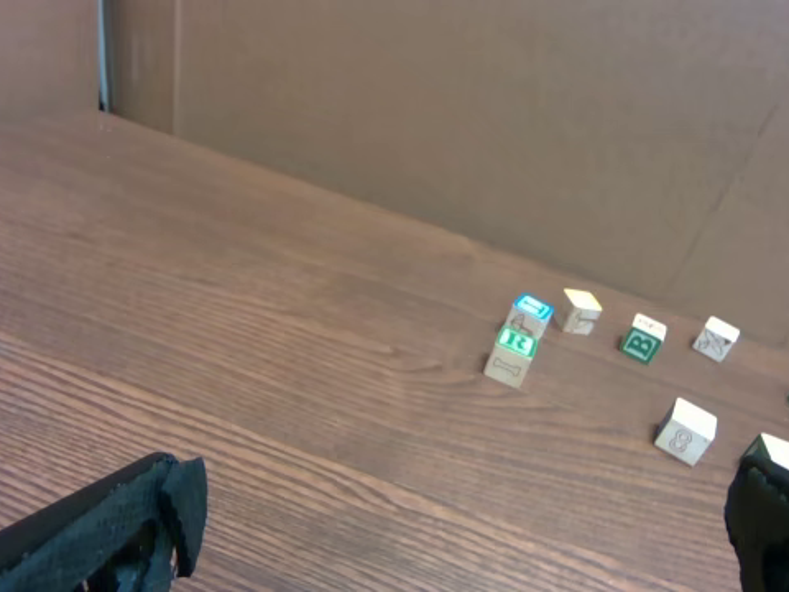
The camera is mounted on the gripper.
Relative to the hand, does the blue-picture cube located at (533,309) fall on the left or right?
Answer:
Right, judging by the image.
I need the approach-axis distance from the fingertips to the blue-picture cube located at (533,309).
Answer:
Approx. 0.334 meters.
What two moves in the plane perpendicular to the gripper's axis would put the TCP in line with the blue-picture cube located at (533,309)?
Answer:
Shift 0.077 meters to the right and 0.138 meters down.
